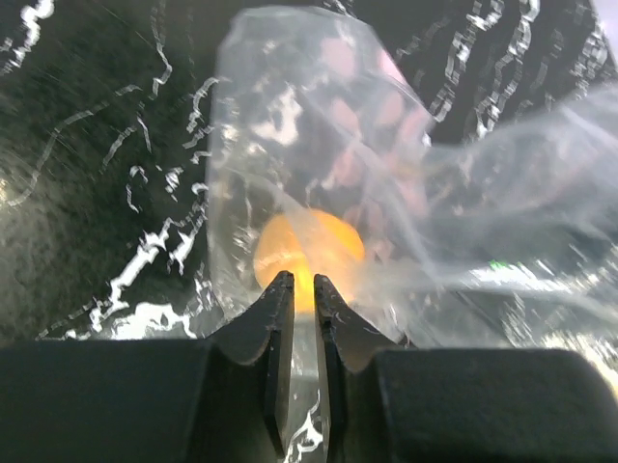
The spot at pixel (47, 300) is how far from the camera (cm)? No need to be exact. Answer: 18 cm.
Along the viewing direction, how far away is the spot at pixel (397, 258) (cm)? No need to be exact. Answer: 29 cm.
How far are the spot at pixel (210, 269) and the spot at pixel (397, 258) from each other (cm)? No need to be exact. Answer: 14 cm.
